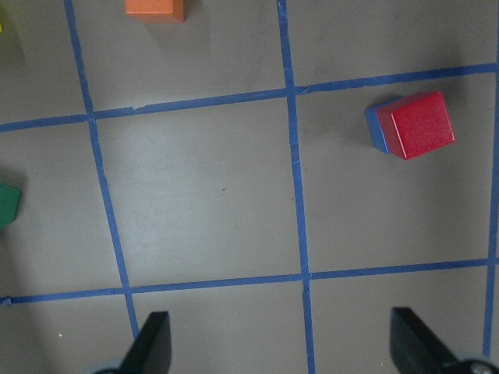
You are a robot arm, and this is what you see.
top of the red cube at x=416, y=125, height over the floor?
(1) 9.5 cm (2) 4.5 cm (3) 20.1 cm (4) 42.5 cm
1
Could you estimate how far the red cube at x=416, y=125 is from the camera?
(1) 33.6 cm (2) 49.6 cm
1
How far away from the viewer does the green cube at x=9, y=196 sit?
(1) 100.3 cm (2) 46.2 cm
2
